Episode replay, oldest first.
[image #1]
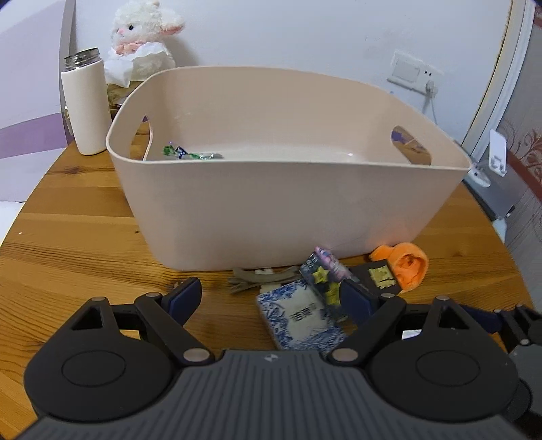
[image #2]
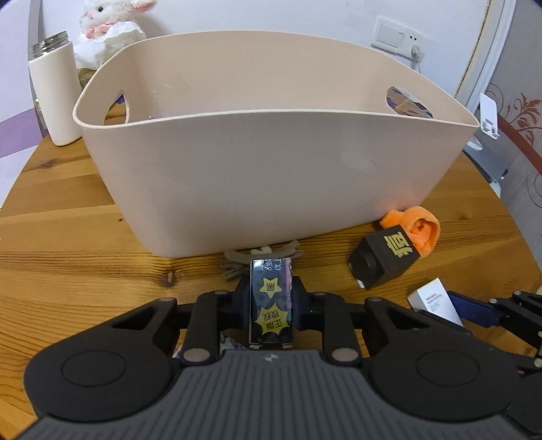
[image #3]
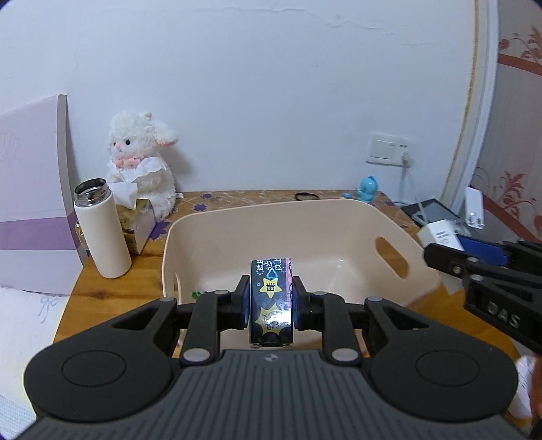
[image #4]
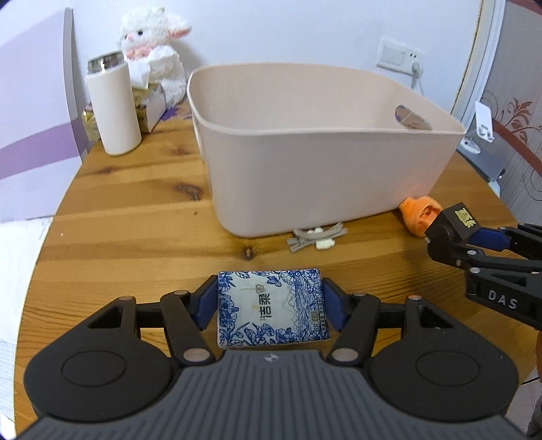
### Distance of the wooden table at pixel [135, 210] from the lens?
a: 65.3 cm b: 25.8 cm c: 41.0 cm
b

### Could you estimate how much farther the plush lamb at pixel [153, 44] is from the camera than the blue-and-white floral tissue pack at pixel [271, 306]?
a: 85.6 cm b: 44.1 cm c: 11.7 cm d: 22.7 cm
d

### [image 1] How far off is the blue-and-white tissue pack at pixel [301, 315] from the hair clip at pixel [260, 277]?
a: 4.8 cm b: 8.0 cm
a

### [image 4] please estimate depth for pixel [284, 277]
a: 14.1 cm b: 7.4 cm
a

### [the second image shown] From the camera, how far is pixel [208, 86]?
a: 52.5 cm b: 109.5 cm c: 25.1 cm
c

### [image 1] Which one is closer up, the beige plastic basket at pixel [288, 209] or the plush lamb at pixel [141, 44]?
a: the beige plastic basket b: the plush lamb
a

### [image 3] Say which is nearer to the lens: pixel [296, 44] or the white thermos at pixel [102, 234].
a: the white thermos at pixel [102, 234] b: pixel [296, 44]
a

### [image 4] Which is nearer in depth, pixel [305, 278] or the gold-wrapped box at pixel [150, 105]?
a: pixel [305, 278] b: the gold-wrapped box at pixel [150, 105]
a

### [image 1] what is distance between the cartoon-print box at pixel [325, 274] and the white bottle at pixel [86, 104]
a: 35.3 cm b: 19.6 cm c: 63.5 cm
a

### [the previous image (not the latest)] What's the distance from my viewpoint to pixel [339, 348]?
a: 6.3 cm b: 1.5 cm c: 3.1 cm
a

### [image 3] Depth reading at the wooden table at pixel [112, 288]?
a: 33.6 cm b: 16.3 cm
a

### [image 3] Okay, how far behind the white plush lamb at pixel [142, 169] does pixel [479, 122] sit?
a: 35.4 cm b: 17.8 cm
b

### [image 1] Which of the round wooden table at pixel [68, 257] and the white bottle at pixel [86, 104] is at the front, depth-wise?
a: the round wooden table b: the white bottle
a

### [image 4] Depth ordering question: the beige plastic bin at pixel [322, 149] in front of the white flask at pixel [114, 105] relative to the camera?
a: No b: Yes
b

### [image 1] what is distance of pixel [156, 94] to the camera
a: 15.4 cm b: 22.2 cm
b

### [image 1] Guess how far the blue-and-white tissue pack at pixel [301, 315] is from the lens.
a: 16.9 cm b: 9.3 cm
a

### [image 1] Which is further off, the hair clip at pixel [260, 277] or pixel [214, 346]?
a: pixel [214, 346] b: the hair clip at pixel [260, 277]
b

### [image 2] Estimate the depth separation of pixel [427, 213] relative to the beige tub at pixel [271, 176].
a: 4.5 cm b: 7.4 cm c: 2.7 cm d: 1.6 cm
b

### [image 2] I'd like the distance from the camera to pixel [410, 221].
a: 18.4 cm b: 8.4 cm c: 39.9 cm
a

